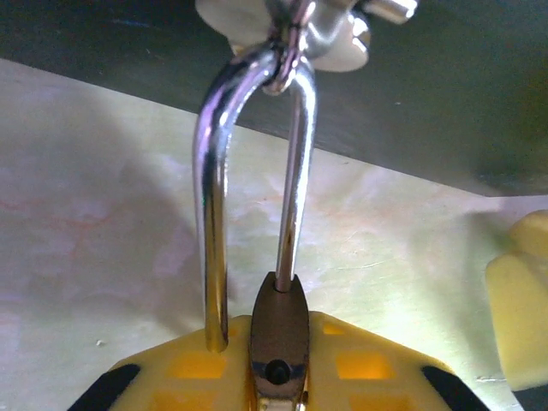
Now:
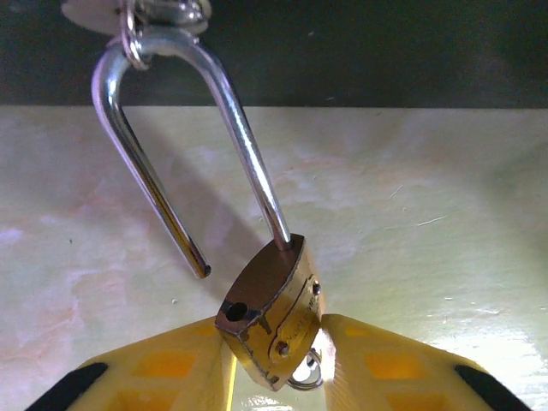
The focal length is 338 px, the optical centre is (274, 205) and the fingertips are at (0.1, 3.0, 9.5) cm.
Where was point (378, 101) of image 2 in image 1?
[349, 152]
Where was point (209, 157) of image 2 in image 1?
[174, 170]
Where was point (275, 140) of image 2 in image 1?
[251, 167]
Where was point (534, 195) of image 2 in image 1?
[438, 251]
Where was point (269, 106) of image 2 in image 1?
[251, 129]
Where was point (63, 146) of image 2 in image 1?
out of view
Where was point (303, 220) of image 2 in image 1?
[269, 254]
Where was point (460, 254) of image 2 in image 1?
[388, 294]
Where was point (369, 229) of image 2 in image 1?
[326, 268]
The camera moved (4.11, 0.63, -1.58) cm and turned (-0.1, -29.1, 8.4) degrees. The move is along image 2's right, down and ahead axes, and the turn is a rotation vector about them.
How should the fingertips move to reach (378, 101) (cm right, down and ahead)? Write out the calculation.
Match in image 1: (349, 152)
Lens distortion: small
Corrected for the turn = (349, 152) rotated by (0.1, 29.1, -8.4) degrees = (560, 107)
Disparity in x = 560 - 378 = 182 px
Pixels from centre = 560 - 274 = 286 px
Depth = (focal length × move right - pixels from centre × move ahead) / disparity = (338 × 4.11 - 286 × (-1.58)) / 182 = (1389.18 - (-451.88)) / 182 = 1841.06 / 182 = 10.1 cm
Right of the camera = (x - centre x) × depth / focal length = (378 - 274) × 10.1 / 338 = 3.1 cm
Down from the camera = (y - centre y) × depth / focal length = (101 - 205) × 10.1 / 338 = -3.1 cm
From the fingertips = (right, down, depth) - fingertips = (3.1, -3.1, 10.1) - (0.1, 3.0, 9.5) = (3.0, -6.1, 0.6) cm
Between the fingers? no
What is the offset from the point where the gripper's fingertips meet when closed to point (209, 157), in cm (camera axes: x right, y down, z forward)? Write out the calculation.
Match in image 1: (174, 170)
Lens distortion: small
Corrected for the turn = (174, 170) rotated by (0.1, 29.1, -8.4) degrees = (345, 172)
Disparity in x = 345 - 209 = 136 px
Pixels from centre = 345 - 274 = 71 px
Depth = (focal length × move right - pixels from centre × move ahead) / disparity = (338 × 4.11 - 71 × (-1.58)) / 136 = (1389.18 - (-112.18)) / 136 = 1501.36 / 136 = 11.0 cm
Right of the camera = (x - centre x) × depth / focal length = (209 - 274) × 11.0 / 338 = -2.1 cm
Down from the camera = (y - centre y) × depth / focal length = (157 - 205) × 11.0 / 338 = -1.6 cm
From the fingertips = (right, down, depth) - fingertips = (-2.1, -1.6, 11.0) - (0.1, 3.0, 9.5) = (-2.2, -4.6, 1.5) cm
Between the fingers? no
